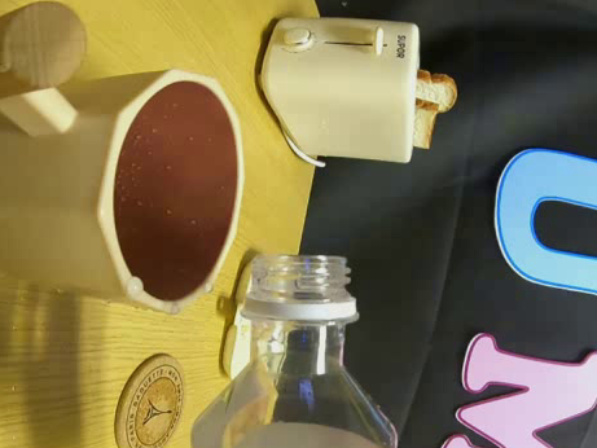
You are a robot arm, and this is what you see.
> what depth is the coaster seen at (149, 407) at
I'd say 10.0 in.
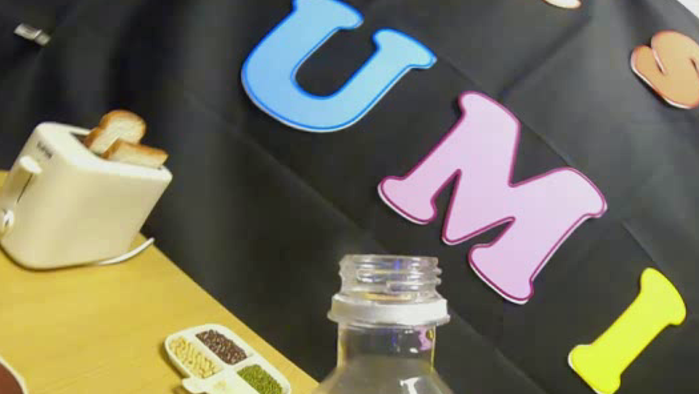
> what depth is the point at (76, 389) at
I'd say 12.4 in.
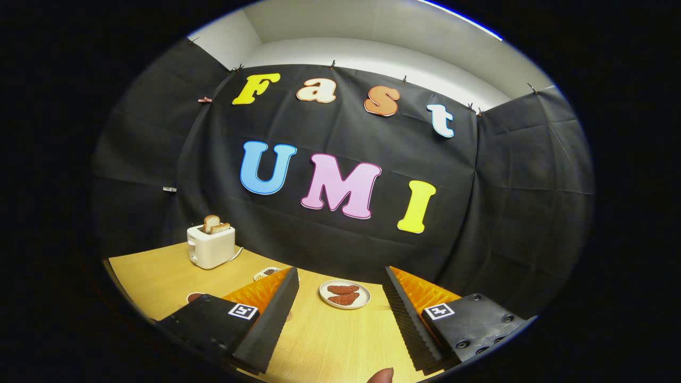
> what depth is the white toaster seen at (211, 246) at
I'd say 19.0 in.
